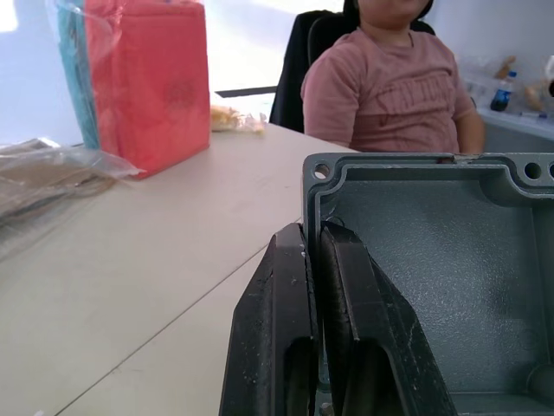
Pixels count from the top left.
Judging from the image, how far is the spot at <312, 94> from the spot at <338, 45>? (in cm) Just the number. 14.0
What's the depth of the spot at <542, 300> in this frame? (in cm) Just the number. 10.3
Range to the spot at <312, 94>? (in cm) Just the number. 86.3
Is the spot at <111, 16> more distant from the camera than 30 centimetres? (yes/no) Yes.
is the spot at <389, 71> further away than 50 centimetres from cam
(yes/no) Yes.
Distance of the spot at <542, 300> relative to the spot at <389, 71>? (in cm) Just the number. 84.5
